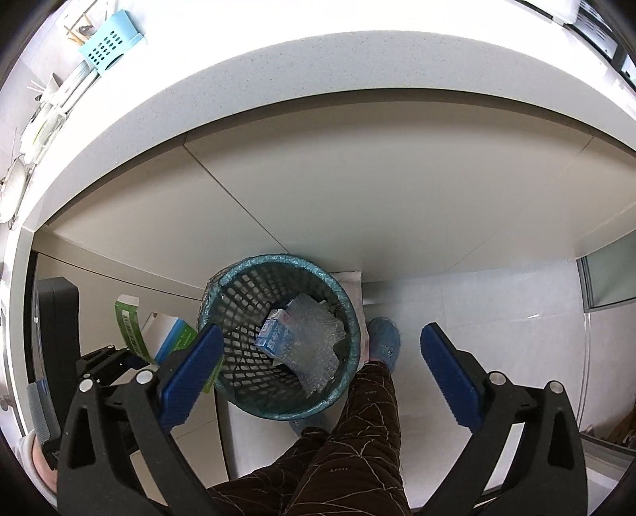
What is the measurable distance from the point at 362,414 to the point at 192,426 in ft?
1.966

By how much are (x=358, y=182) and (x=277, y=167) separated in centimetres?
7.7

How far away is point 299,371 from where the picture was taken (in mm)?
511

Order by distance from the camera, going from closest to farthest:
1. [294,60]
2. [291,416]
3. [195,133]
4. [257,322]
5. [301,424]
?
[294,60]
[195,133]
[291,416]
[257,322]
[301,424]

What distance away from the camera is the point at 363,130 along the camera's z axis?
0.158 m

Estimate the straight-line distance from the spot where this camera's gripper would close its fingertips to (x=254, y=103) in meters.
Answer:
0.129

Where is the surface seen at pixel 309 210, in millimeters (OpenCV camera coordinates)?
(-16, -56, 281)

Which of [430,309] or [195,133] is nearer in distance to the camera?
[195,133]

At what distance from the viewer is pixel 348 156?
187mm

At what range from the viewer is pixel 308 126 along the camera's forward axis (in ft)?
0.503

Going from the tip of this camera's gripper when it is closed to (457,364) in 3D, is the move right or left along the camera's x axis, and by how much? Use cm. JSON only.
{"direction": "right", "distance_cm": 4.7}

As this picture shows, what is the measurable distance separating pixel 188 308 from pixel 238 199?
0.624 meters

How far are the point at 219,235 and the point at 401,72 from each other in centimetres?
32.2

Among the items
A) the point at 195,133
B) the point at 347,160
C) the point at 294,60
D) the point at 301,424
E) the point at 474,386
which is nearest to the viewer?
the point at 474,386

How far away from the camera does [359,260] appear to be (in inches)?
19.48

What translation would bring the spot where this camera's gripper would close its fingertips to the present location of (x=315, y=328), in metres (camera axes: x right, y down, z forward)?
(-0.020, 0.114, 0.382)

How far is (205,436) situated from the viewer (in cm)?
64.0

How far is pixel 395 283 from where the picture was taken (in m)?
0.836

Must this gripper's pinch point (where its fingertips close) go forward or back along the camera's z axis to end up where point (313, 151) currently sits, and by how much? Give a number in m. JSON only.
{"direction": "forward", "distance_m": 0.051}

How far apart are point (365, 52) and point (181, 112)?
0.105 m

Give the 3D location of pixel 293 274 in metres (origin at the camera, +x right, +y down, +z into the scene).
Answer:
(-0.056, 0.028, 0.441)

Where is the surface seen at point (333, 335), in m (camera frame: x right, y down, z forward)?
(0.018, 0.149, 0.458)

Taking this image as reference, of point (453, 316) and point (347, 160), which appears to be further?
point (453, 316)

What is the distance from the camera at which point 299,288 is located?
0.539m

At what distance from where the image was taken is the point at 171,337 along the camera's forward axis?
0.157 meters

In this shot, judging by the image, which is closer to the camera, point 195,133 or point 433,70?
point 433,70

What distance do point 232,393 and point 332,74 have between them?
439 mm
